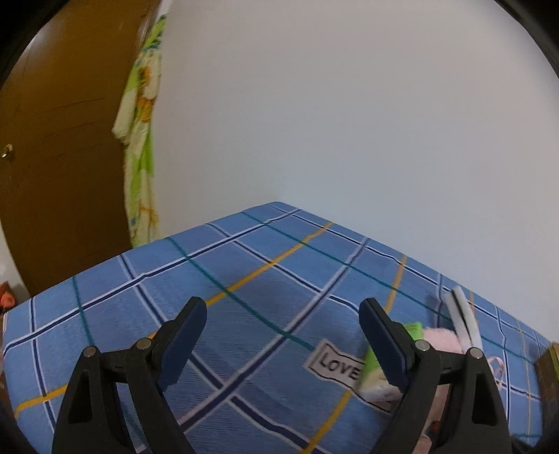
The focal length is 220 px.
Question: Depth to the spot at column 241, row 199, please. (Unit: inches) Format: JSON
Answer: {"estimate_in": 21.7}

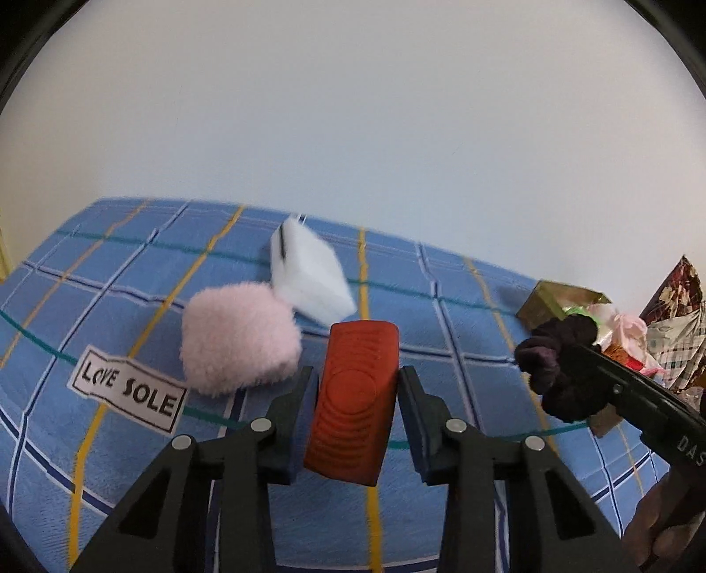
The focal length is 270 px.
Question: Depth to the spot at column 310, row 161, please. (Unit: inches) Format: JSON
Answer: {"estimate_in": 11.7}

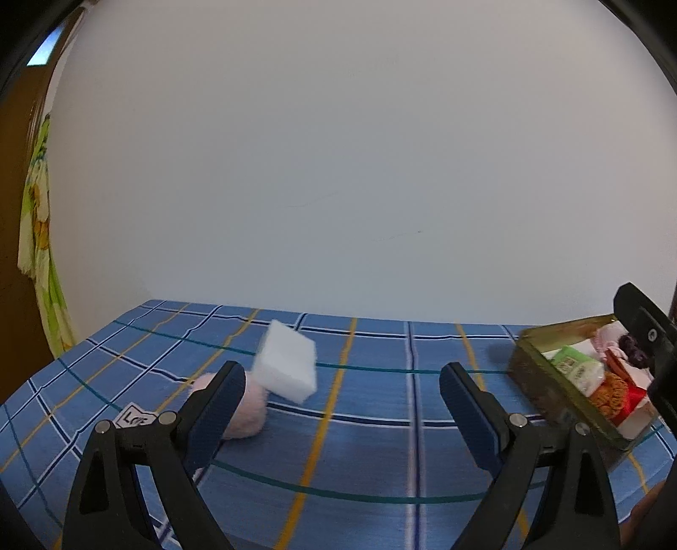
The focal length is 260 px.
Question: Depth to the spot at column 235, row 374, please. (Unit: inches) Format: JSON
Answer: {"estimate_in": 3.7}

